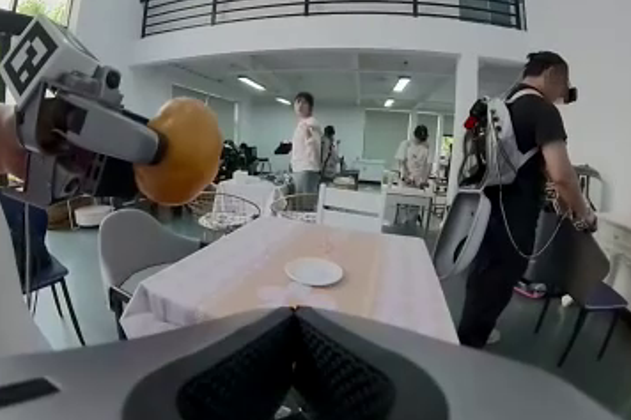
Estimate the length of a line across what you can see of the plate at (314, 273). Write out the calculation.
Physical span ~ 15.7 cm
Opposite edges: (286, 272), (344, 272)
Apparent span = 344 - 286 = 58 px
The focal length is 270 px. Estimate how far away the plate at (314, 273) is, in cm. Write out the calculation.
Distance = focal length * physical span / apparent span = 270 * 15.7 / 58 = 73.1 cm
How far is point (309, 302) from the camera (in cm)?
56.8
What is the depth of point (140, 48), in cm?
420.5
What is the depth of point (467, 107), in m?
3.073
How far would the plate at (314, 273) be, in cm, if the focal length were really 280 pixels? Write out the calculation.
Distance = focal length * physical span / apparent span = 280 * 15.7 / 58 = 75.8 cm
